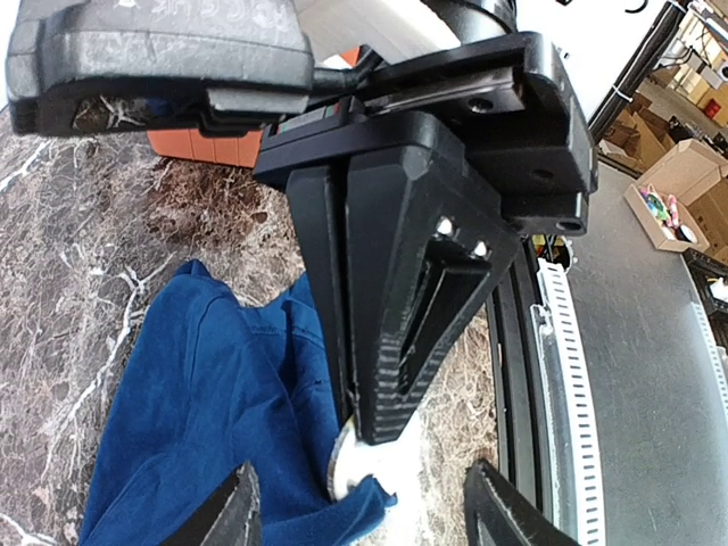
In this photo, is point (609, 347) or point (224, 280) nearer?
point (224, 280)

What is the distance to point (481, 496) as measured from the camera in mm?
72

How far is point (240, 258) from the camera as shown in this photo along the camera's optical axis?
34.9 cm

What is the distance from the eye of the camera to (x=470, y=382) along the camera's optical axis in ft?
1.09

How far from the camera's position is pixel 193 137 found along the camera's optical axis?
0.36 metres

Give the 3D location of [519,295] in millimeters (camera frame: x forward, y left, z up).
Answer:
(407, -183, -23)

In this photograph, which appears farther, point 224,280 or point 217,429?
point 224,280

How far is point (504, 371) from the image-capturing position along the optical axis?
350 millimetres

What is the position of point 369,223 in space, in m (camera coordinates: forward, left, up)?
(0.090, -0.003, 0.012)

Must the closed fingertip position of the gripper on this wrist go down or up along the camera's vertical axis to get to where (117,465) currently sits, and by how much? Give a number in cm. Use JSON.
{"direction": "down", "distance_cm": 7.5}

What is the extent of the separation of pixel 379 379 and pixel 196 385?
0.19 m

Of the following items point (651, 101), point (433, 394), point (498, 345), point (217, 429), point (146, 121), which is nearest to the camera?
point (146, 121)

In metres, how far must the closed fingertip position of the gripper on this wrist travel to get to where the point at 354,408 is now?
0.02

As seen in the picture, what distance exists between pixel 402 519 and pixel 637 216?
2.137 feet

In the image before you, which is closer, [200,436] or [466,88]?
[466,88]

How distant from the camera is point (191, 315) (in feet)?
0.83

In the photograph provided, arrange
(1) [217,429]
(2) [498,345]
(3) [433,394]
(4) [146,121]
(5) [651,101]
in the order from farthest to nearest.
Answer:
1. (5) [651,101]
2. (2) [498,345]
3. (3) [433,394]
4. (1) [217,429]
5. (4) [146,121]

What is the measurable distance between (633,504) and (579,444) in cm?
10.5

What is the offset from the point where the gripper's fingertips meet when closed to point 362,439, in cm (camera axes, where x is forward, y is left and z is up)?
(1.2, 0.0, 0.7)

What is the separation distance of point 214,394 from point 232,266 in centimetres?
13.7

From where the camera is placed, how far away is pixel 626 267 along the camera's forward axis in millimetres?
488

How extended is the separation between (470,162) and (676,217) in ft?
2.58

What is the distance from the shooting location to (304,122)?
0.365 feet

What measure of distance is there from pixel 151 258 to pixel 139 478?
0.642 ft

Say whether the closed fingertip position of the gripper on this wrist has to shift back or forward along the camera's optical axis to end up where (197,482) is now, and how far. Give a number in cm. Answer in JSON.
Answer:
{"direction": "forward", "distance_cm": 11.7}

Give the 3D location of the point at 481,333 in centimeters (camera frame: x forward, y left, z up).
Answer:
(36.4, -12.4, -5.8)

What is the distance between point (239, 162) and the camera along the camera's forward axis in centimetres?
39.5
